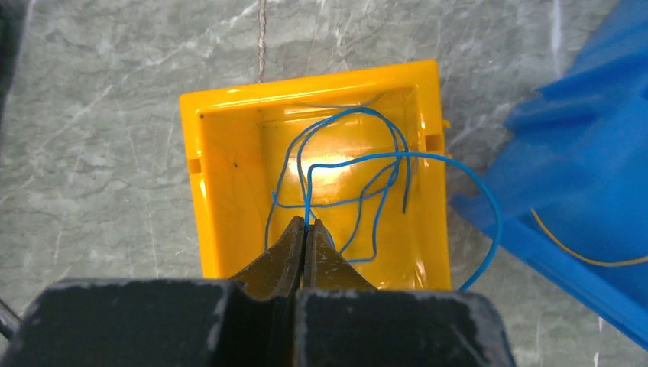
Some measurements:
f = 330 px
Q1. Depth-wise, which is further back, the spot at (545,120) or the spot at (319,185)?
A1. spot at (319,185)

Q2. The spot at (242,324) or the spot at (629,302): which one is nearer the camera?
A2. spot at (242,324)

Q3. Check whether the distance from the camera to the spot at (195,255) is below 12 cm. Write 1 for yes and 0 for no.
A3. 0

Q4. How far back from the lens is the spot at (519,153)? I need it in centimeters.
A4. 16.9

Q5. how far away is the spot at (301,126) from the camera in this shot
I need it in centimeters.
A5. 22.3

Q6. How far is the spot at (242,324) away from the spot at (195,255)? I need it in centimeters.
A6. 23.2

